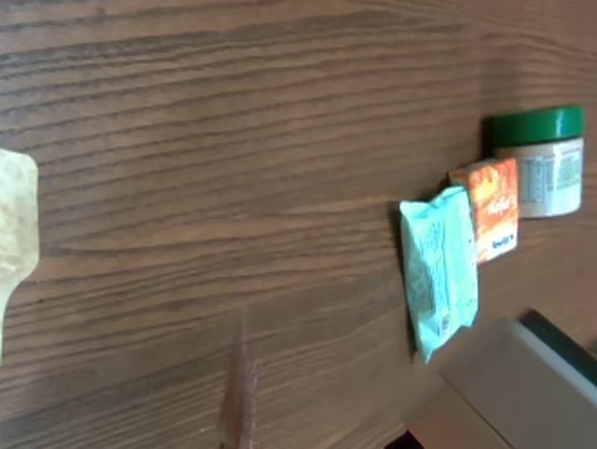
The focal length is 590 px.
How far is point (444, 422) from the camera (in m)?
0.089
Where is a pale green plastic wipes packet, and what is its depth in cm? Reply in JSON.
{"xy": [436, 221], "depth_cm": 42.3}
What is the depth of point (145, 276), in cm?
29.7
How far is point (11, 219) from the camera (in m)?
0.237
